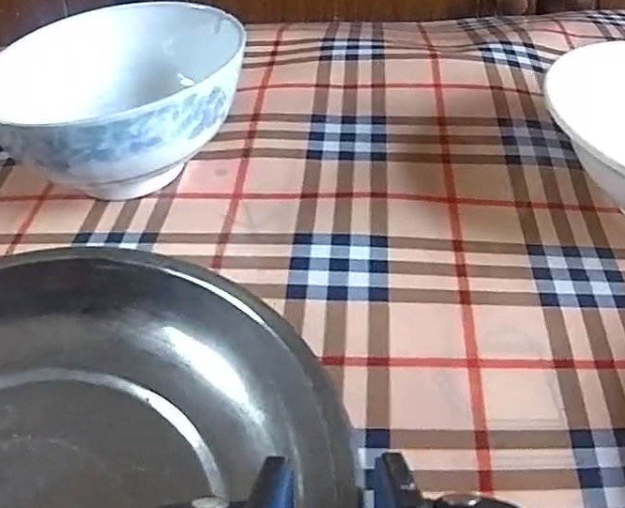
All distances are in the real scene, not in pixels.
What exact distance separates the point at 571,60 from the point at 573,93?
0.02 metres

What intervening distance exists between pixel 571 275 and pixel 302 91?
19.2 cm

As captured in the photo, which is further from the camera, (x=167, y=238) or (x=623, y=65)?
(x=623, y=65)

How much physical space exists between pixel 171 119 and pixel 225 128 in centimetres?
9.7

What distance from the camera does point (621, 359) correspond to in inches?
9.55

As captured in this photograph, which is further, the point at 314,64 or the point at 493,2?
the point at 493,2

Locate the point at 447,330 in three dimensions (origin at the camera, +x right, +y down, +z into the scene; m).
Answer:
(0.050, 0.028, 0.258)

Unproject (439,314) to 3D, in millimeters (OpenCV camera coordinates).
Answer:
(49, 23, 265)

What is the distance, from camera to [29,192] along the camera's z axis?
341mm

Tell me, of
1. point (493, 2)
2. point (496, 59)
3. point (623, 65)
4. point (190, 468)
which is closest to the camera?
point (190, 468)

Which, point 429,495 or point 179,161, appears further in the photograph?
point 179,161

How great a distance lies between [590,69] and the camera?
0.33 m

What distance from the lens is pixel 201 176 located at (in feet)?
1.13

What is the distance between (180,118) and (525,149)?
0.18 metres

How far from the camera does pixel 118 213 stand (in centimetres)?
32.2

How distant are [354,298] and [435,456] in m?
0.08

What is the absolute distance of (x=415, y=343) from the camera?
0.25m

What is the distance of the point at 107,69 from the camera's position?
1.175ft

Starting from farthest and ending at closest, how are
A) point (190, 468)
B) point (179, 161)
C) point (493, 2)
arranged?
point (493, 2)
point (179, 161)
point (190, 468)

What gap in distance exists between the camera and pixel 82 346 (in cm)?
21.7

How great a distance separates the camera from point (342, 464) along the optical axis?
0.16 meters

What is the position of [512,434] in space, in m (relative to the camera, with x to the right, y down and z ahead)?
(0.066, 0.059, 0.220)

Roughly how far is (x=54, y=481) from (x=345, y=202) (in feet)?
0.60
